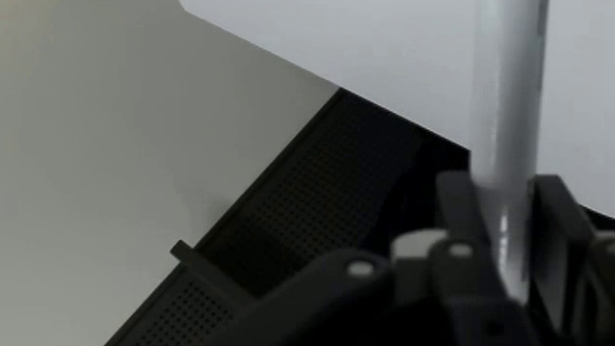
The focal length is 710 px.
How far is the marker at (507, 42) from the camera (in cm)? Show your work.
Real size ≈ 1.4 cm
Edge pixels: (476, 41), (544, 45)
Size in the image = √((544 − 476)² + (45 − 41)²) = 68 px
Distance from the camera = focal length × real size ÷ size in the image = 710 × 1.4 ÷ 68 = 14.6 cm
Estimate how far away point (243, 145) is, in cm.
106.1
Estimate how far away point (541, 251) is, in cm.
16.2
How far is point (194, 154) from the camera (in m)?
1.050
